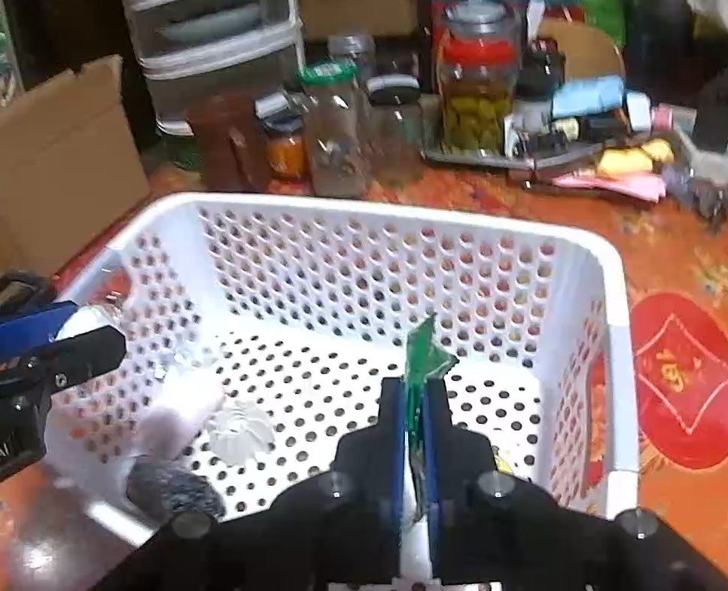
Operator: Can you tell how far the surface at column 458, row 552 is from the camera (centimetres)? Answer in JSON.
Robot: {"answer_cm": 7.1}
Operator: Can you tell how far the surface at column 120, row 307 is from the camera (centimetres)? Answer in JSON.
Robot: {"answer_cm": 28.3}
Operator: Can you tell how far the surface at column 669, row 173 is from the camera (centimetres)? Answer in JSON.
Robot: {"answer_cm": 43.0}
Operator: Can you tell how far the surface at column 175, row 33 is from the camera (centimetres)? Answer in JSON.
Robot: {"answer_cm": 51.4}
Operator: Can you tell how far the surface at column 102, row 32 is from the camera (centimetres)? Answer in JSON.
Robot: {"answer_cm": 89.7}
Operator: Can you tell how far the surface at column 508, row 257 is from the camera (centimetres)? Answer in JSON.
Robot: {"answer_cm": 25.1}
